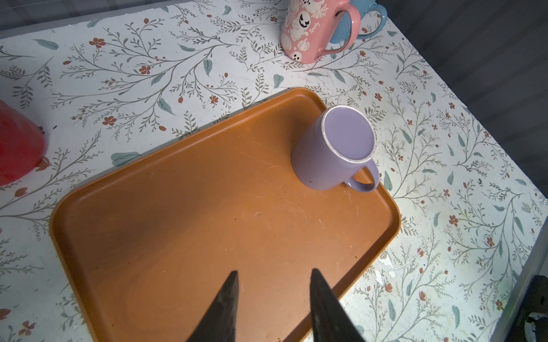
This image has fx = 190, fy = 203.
**Question:** Would the part of the orange tray at column 177, row 221 be in the half of this photo touching the neighbouring image if the neighbour went on the right?
**Answer:** No.

**Question:** Were the orange tray at column 177, row 221 exchanged with an item placed at the very middle of the picture, in which direction, left or right, would the orange tray at column 177, row 221 be carried?
**Answer:** Right.

